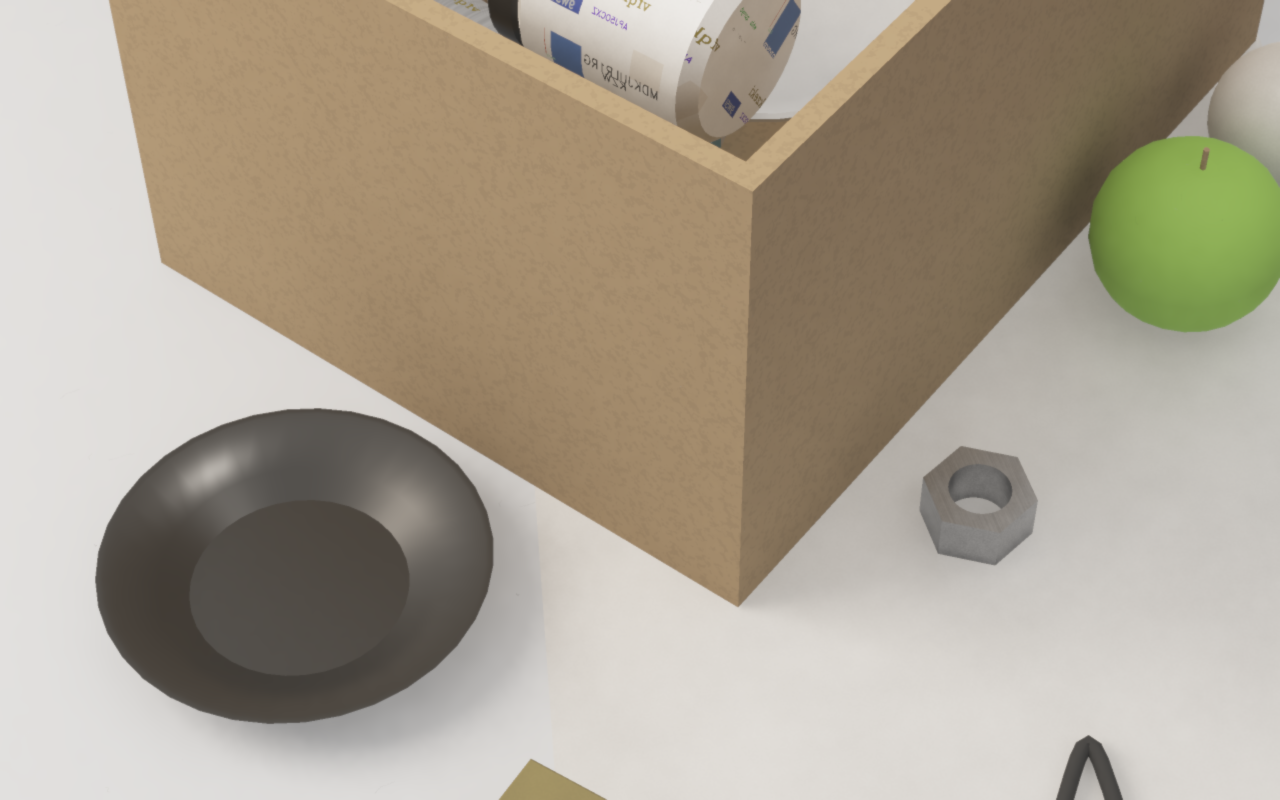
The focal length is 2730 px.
The depth at the nut at (983, 483) is 1.055m.
The distance from the camera to the plate at (294, 565) is 1.038m.
Measured from the camera, the spot at pixel (537, 434) is 1.041m away.
Between the plate at (294, 565) and the nut at (983, 483), the distance is 0.267m.
The spot at pixel (1137, 85) and the spot at pixel (1001, 513) are 0.210m apart.
